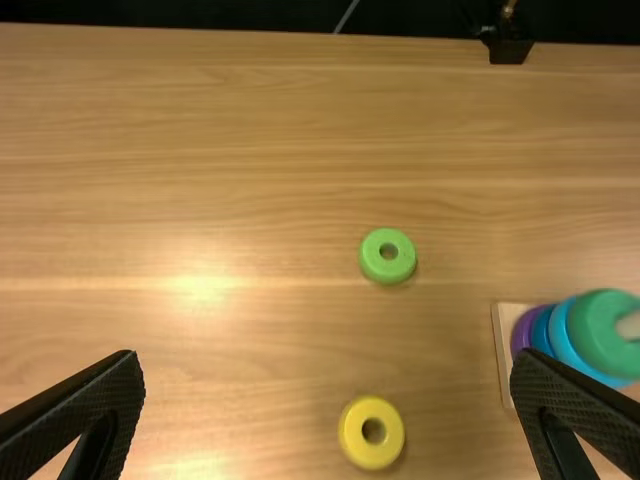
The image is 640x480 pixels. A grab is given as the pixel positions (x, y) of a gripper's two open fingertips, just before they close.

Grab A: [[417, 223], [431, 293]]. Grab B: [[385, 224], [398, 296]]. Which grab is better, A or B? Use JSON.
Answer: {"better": "B", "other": "misses"}

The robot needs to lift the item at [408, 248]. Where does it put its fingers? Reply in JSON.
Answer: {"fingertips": [[350, 243], [422, 276]]}

